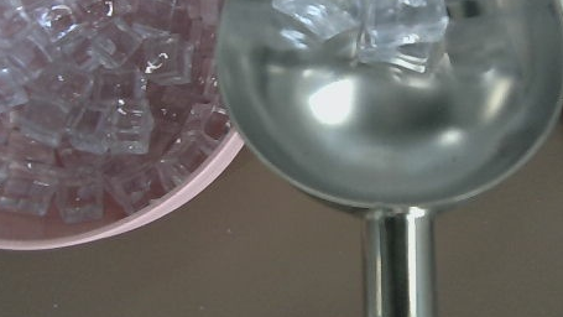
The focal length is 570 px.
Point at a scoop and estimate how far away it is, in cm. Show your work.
Position in the image: (394, 146)
Opposite edges: (230, 112), (557, 112)
Size in pixels = 557 - 230 = 327 px
Actual size ≈ 9.3 cm
Distance = focal length * actual size / size in pixels = 570 * 9.3 / 327 = 16.2 cm
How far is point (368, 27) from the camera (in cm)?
17.2
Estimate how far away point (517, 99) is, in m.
0.17
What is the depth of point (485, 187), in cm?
15.0
